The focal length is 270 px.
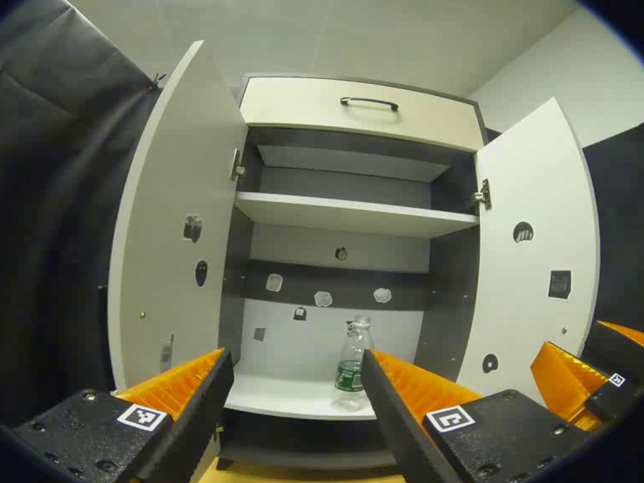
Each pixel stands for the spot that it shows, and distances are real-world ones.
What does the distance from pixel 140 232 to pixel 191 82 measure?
19.9 centimetres

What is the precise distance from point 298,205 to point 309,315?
349mm

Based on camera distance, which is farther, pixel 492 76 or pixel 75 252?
pixel 492 76

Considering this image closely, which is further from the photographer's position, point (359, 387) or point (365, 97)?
point (365, 97)

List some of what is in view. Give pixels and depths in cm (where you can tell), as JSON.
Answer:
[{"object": "clear plastic bottle", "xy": [353, 364]}, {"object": "drawer", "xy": [359, 112], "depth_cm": 47.5}, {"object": "cabinet", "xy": [351, 263], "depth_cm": 69.4}]

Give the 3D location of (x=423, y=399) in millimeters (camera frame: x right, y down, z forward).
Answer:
(44, 74, 89)

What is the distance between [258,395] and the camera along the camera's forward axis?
1.544 feet

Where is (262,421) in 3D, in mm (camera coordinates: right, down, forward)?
(-144, 545, 549)

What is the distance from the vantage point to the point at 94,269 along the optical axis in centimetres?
55.5

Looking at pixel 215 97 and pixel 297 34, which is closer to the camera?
pixel 215 97

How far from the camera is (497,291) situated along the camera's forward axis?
1.230 feet

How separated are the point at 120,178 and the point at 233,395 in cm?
74.9

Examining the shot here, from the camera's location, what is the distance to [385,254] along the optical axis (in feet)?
2.298

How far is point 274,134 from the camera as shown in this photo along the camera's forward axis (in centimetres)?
50.6

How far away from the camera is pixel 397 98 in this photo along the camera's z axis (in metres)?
0.484

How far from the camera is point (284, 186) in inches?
28.18

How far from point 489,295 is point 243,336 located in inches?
23.31

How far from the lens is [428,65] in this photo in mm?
1428
